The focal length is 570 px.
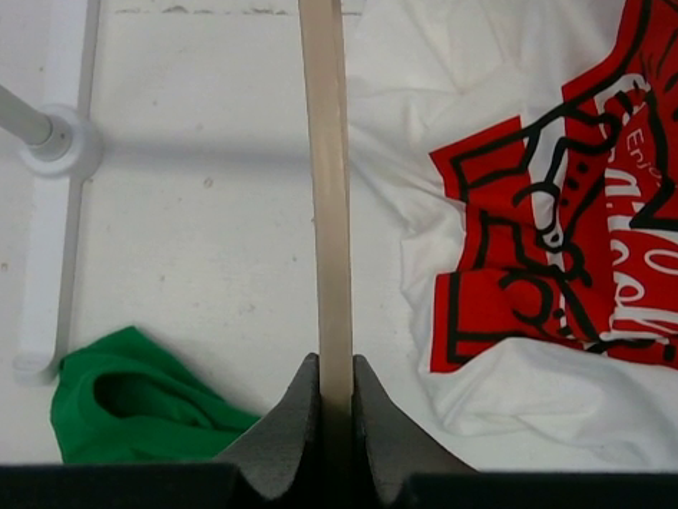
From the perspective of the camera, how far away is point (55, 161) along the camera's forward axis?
43.6 cm

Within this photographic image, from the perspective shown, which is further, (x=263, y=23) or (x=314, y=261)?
(x=263, y=23)

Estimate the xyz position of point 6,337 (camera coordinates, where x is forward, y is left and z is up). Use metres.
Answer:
(0.446, 0.266, -0.067)

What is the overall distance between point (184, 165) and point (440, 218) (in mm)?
207

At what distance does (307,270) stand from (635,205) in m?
0.23

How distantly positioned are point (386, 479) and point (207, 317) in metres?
0.38

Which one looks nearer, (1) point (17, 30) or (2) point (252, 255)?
(2) point (252, 255)

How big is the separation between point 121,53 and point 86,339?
0.24 meters

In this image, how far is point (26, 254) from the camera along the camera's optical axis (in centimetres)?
45.6

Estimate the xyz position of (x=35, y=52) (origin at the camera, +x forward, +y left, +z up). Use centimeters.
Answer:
(48.5, 25.7, 17.0)

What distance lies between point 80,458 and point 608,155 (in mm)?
414

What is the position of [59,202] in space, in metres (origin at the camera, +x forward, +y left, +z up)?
(0.439, 0.216, 0.040)

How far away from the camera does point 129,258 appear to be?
447 mm

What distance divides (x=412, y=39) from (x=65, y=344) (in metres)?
0.36

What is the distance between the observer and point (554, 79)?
0.37 metres

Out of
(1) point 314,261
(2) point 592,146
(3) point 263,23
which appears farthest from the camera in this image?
(3) point 263,23

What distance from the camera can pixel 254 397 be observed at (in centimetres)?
41.9

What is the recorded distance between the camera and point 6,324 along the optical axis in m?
0.45

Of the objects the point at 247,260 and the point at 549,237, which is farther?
the point at 247,260

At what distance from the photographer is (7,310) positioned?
450mm

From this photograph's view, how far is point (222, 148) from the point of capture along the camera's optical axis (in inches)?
17.89

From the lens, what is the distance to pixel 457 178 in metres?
0.41

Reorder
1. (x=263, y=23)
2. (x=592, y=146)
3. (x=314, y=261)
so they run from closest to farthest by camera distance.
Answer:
(x=592, y=146)
(x=314, y=261)
(x=263, y=23)
